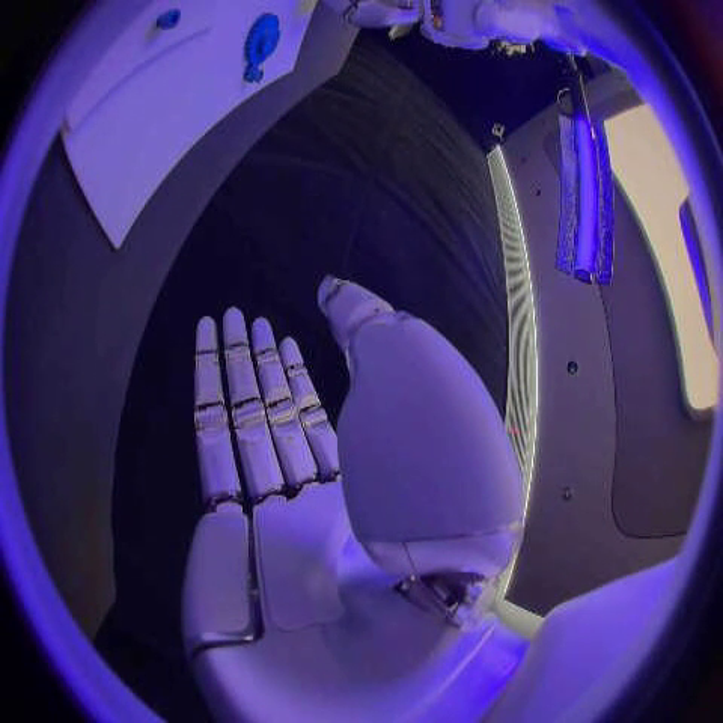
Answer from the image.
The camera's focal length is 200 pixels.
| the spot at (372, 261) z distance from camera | 0.74 m |
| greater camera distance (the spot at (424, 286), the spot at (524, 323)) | The spot at (524, 323) |
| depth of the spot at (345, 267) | 0.69 m |
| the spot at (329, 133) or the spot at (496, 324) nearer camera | The spot at (329, 133) |
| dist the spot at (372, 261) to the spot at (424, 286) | 0.26 m |
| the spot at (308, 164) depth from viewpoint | 0.66 m |
